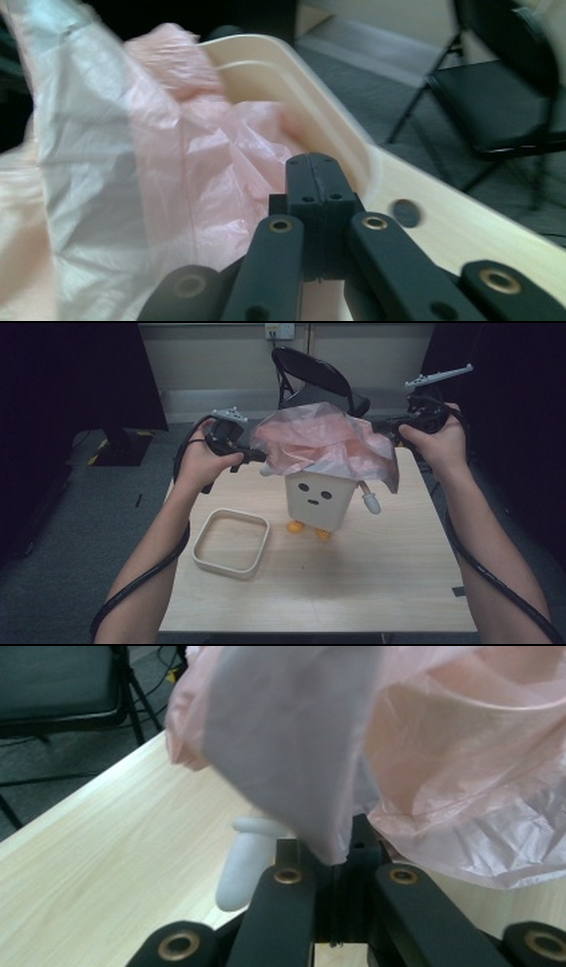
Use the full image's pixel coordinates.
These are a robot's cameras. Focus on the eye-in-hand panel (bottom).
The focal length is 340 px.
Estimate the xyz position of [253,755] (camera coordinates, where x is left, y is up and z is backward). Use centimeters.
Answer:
(0.7, 1.2, -7.8)

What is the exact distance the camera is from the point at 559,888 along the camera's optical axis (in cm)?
39.1

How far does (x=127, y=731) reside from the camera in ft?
4.59

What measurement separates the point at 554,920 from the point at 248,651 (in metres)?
0.45

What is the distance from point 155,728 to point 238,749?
1453 mm

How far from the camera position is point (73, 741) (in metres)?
1.35

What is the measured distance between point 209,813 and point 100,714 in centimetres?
63.4

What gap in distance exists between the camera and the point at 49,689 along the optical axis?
87.8 centimetres

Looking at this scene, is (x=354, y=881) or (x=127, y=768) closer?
(x=354, y=881)

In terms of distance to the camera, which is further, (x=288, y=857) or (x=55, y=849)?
(x=55, y=849)

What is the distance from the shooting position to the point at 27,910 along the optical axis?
1.110ft

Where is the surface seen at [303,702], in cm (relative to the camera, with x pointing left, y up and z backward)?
(-0.4, 2.2, -7.2)

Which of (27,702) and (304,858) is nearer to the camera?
(304,858)

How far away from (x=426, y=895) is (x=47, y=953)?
1.207 ft

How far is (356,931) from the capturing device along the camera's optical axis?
3.25 inches

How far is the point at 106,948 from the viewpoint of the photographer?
323mm

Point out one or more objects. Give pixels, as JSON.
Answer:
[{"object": "film", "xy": [306, 768]}]

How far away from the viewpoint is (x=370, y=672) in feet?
0.22
